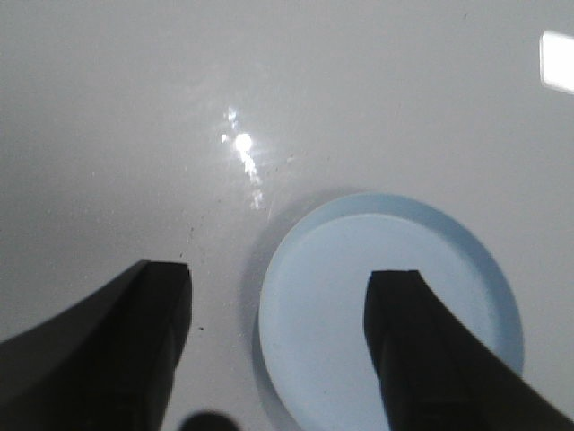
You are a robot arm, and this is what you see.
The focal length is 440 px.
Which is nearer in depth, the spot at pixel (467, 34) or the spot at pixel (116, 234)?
the spot at pixel (116, 234)

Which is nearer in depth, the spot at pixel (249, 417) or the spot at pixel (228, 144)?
the spot at pixel (249, 417)

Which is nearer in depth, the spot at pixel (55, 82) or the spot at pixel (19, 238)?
the spot at pixel (19, 238)

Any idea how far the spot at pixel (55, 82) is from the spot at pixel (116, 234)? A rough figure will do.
approx. 14 cm

